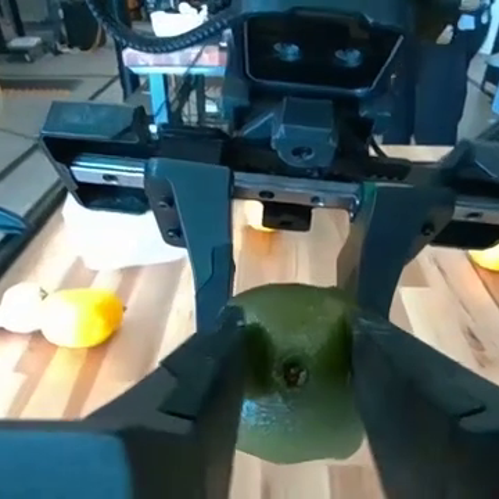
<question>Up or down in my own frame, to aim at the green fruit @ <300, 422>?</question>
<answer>down</answer>
